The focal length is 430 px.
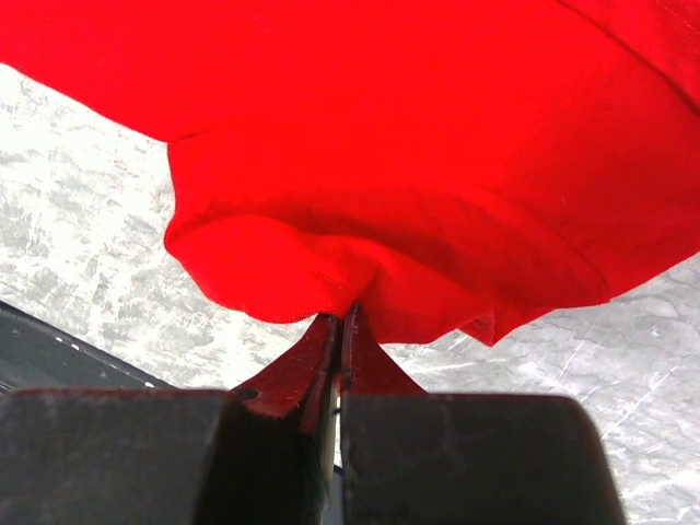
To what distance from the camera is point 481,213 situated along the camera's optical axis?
0.572 ft

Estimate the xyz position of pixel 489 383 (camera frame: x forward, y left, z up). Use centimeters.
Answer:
(22.3, -6.8, -6.4)

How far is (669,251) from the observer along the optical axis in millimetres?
166

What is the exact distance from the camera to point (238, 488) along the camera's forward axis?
1.51 inches

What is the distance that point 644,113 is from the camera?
0.492 ft

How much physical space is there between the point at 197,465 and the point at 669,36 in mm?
179

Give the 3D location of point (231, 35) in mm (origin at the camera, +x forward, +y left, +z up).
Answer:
(164, 49, 86)

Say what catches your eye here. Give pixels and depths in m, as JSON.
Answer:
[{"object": "red cloth", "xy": [438, 165], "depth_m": 0.172}]

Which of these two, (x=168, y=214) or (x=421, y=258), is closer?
(x=421, y=258)

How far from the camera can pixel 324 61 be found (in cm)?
16.1

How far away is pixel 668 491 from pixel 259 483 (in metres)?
0.281

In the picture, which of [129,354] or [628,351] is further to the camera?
[129,354]

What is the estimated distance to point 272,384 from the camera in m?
0.080

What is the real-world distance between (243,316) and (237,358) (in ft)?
0.102

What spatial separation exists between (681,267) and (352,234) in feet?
0.454

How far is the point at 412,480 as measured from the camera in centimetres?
3.0

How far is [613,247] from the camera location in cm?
17.0

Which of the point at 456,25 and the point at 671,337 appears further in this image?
the point at 671,337
